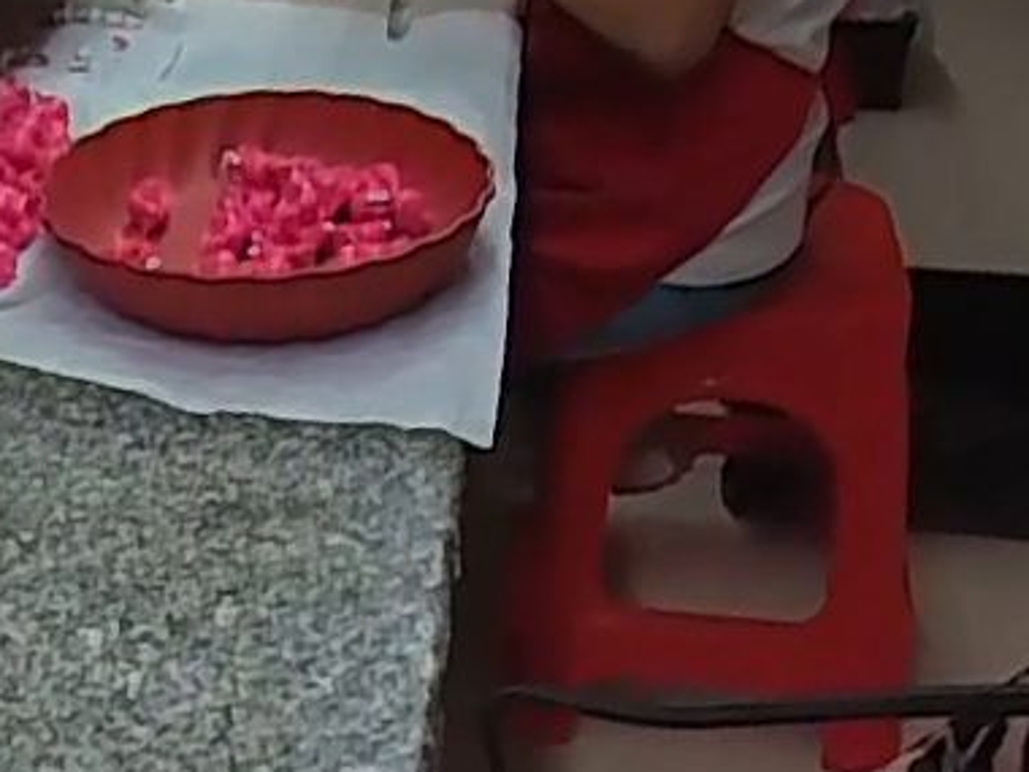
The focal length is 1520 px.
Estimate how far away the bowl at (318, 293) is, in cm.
88.3
